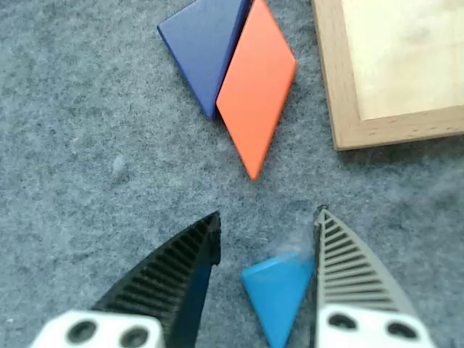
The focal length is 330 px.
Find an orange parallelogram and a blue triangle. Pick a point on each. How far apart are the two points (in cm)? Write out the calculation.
Orange parallelogram: pixel (259, 75), depth ≈ 12.4 cm
Blue triangle: pixel (200, 35), depth ≈ 13.0 cm
Difference in the image plane ≈ 2.9 cm
Depth difference = 13.0 - 12.4 = 0.6 cm
Distance = √(difference in the image plane² + depth difference²) = √(2.9² + 0.6²) = 3.0 cm
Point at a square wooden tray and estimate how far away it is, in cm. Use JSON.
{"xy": [392, 54], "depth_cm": 12.4}
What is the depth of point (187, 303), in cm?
8.8
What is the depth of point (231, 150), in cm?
13.4
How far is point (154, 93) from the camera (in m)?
0.141
